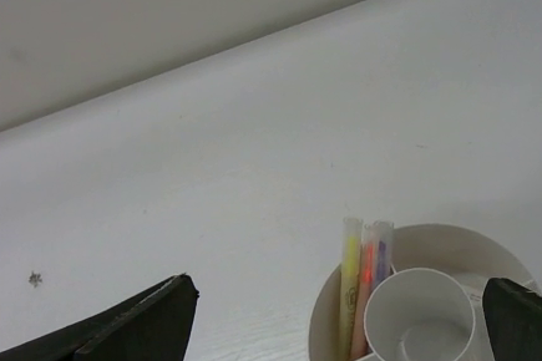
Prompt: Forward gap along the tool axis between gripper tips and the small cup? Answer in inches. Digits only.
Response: 3.9

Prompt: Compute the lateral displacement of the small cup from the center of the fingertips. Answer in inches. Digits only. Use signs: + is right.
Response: 2.4

